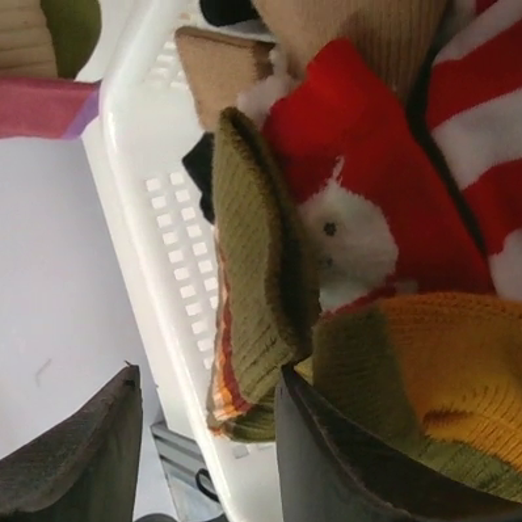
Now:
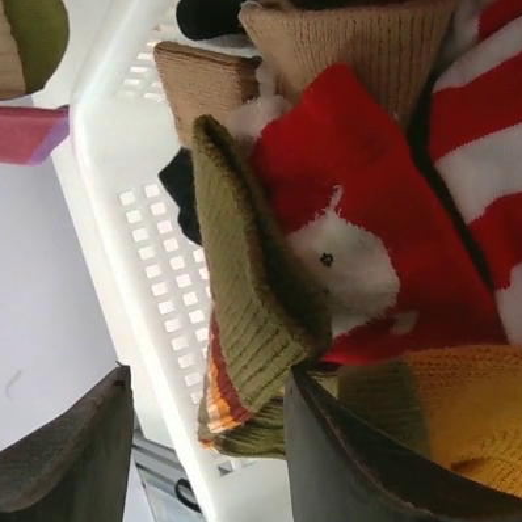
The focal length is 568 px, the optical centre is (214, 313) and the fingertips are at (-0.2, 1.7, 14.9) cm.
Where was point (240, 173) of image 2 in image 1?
[265, 167]
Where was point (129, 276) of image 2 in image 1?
[153, 261]
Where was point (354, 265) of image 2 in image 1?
[355, 234]
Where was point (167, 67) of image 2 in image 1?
[187, 51]
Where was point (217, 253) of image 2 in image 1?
[235, 244]
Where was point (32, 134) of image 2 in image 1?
[65, 108]
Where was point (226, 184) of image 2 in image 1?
[251, 177]
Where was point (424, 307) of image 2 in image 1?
[421, 275]
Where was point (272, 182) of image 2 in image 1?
[281, 158]
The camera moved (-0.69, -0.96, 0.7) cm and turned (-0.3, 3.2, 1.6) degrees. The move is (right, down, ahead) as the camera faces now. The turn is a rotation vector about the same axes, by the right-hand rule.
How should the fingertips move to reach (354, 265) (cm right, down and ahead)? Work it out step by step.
Match in image 1: (355, 234)
Lens distortion: small
Without the rotation = (355, 234) rotated by (0.3, -3.2, -1.6) degrees = (320, 229)
Disparity in y = 229 − 265 = -36 px
Pixels from centre = 229 − 313 = -84 px
Depth = (focal length × move down − pixels from centre × move ahead) ÷ disparity = (568 × (-0.96) − (-84) × 0.7) ÷ (-36) = (-545.28 − (-58.8)) ÷ (-36) = -486.48 ÷ (-36) = 13.5 cm
Right of the camera = (x − centre x) × depth ÷ focal length = (354 − 214) × 13.5 ÷ 568 = 3.3 cm
Down from the camera = (y − centre y) × depth ÷ focal length = (265 − 313) × 13.5 ÷ 568 = -1.1 cm
From the fingertips = (right, down, depth) − fingertips = (3.3, -1.1, 13.5) − (-0.2, 1.7, 14.9) = (3.5, -2.8, -1.4) cm
Between the fingers? no
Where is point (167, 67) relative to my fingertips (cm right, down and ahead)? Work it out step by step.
Match in image 1: (187, 51)
Lens distortion: small
Without the rotation = (187, 51) rotated by (0.3, -3.2, -1.6) degrees = (148, 47)
Disparity in y = 47 − 67 = -20 px
Pixels from centre = 47 − 313 = -266 px
Depth = (focal length × move down − pixels from centre × move ahead) ÷ disparity = (568 × (-0.96) − (-266) × 0.7) ÷ (-20) = (-545.28 − (-186.2)) ÷ (-20) = -359.08 ÷ (-20) = 18.0 cm
Right of the camera = (x − centre x) × depth ÷ focal length = (167 − 214) × 18.0 ÷ 568 = -1.5 cm
Down from the camera = (y − centre y) × depth ÷ focal length = (67 − 313) × 18.0 ÷ 568 = -7.8 cm
From the fingertips = (right, down, depth) − fingertips = (-1.5, -7.8, 18.0) − (-0.2, 1.7, 14.9) = (-1.3, -9.5, 3.1) cm
Between the fingers? no
